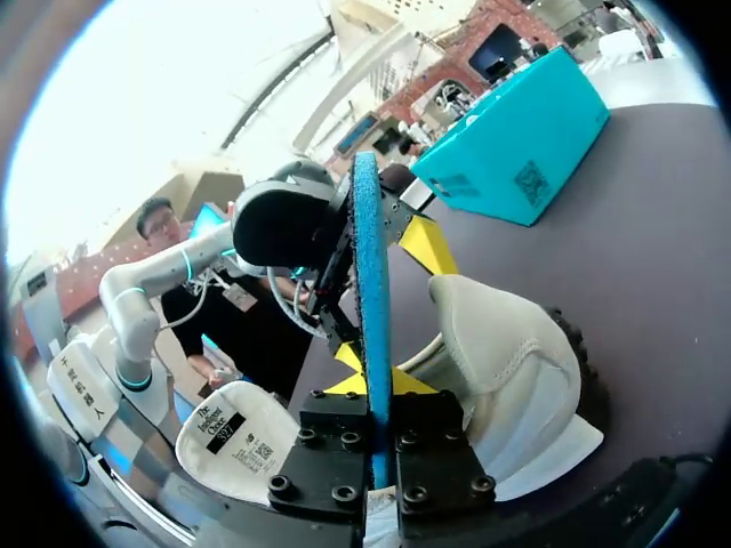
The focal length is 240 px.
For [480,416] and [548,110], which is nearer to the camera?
[480,416]

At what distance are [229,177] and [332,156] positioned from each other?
3.106 meters

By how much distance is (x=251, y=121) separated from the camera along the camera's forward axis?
5433 mm

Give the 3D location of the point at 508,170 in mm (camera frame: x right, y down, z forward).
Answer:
(142, -124, 224)

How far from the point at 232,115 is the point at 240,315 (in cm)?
715.0

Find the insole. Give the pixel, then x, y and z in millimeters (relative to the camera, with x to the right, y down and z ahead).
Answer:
[371,263], at (-3, -5, 64)

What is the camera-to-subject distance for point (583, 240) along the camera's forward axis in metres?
0.166

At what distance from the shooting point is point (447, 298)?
0.251 feet

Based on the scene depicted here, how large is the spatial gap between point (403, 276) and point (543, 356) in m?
0.455

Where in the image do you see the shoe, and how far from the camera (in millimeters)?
(503,355), 66 millimeters

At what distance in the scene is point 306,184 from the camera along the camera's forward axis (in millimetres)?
201

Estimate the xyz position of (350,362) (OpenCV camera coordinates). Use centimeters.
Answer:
(-2.5, 6.2, 17.4)

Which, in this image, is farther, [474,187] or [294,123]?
[294,123]

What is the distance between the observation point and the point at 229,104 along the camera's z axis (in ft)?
13.570

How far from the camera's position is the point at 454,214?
521 millimetres

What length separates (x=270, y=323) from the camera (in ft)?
2.842

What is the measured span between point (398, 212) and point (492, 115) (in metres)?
0.191

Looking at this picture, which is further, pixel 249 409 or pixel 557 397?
pixel 249 409

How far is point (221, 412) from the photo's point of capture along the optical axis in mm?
109
